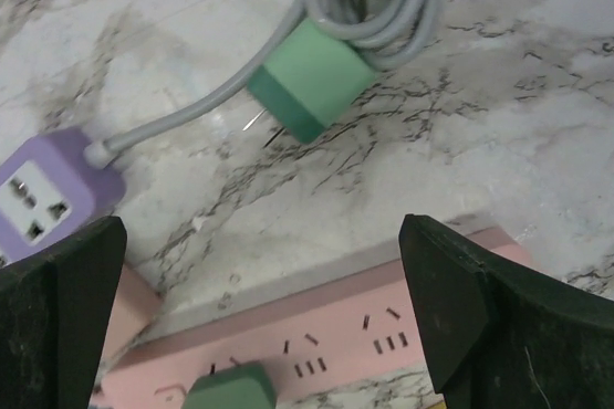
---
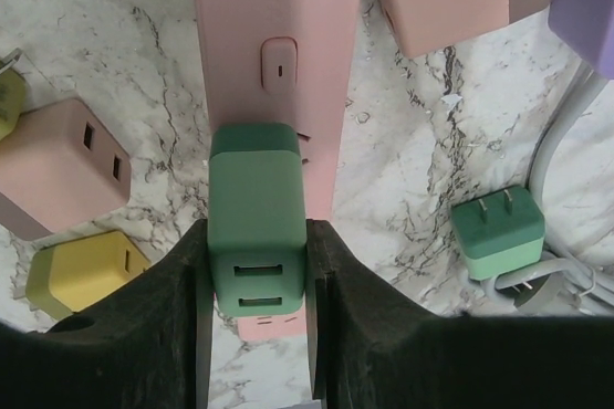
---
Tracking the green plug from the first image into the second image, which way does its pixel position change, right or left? right
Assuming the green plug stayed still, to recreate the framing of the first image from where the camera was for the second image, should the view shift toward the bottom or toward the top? toward the bottom
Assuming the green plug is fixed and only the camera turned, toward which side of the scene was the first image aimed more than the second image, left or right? right
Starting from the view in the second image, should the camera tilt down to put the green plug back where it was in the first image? yes
